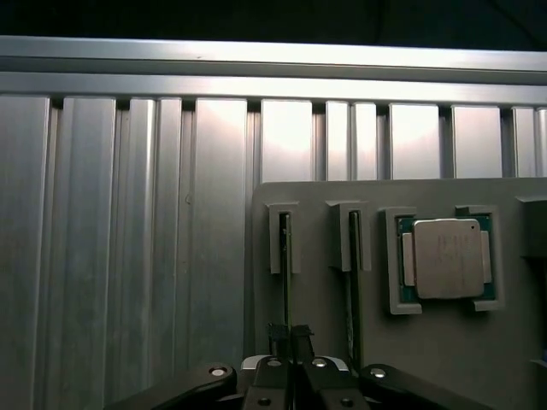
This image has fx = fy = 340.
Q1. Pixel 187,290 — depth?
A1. Around 19.6 cm.

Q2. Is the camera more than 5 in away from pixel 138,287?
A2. yes

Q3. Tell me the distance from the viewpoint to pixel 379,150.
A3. I'd estimate 20.8 cm.

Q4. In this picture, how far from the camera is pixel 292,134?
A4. 20.5 cm from the camera.

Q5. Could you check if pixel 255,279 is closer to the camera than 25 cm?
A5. yes

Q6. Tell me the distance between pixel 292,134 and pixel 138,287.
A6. Looks like 12.9 cm.

